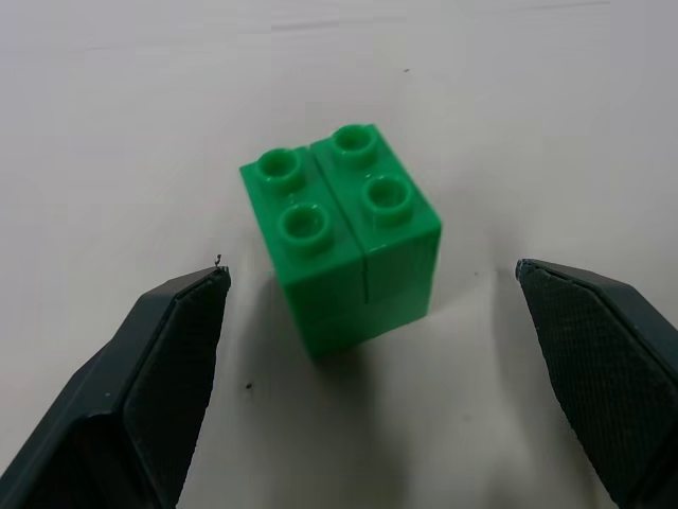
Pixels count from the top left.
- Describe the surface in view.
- A plain, whitish flat surface
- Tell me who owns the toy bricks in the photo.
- Can't tell from the photo
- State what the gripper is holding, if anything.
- The gripper is open and isn't holding anything.
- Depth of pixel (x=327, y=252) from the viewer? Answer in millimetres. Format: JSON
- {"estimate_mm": 77}
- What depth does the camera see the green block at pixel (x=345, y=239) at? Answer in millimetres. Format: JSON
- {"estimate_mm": 79}
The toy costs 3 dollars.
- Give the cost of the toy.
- 3 dollars
